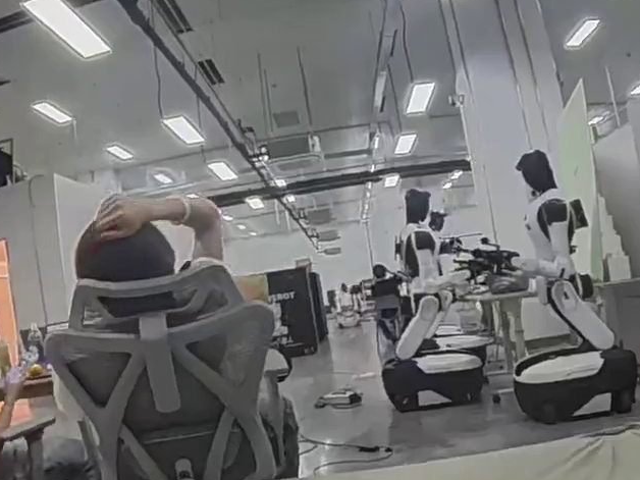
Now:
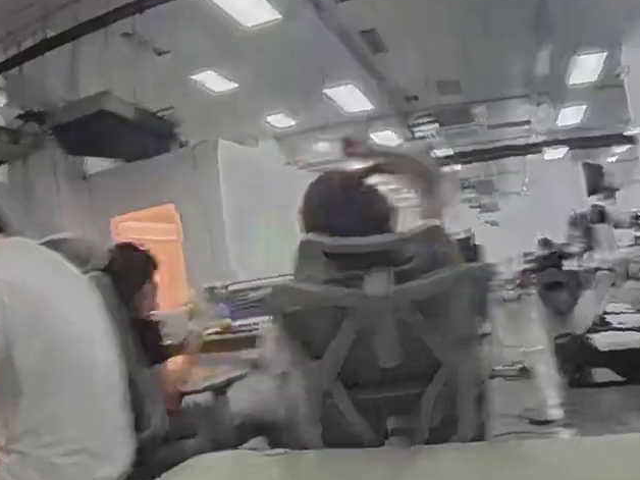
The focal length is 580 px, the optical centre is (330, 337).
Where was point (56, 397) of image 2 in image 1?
out of view
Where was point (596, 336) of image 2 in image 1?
[423, 360]
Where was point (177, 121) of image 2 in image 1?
[13, 154]
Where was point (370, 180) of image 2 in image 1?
[157, 222]
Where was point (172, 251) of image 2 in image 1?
[2, 289]
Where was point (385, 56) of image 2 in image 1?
[222, 87]
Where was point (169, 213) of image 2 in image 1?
[0, 250]
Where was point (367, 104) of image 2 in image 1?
[202, 136]
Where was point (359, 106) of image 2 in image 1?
[195, 138]
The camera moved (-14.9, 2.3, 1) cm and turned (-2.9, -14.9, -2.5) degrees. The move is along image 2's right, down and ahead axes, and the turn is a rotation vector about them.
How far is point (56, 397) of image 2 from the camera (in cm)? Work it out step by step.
In image 1: out of view, so can't triangulate
Depth ≈ 113.2 cm
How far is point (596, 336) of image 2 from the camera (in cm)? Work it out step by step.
In image 1: (423, 360)
Lens distortion: too large to triangulate
Depth ≈ 367.1 cm
